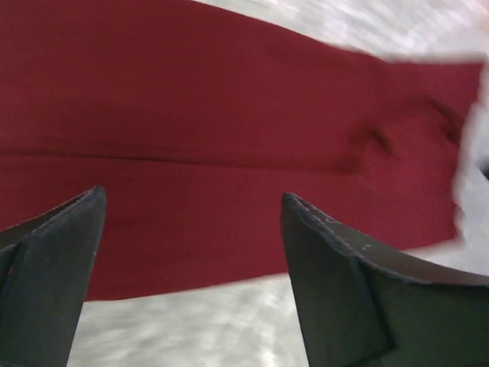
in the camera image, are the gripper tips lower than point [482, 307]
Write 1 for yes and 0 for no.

0

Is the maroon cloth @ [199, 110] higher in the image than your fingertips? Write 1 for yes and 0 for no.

1

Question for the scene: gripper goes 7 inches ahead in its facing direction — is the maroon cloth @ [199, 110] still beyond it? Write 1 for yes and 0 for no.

0

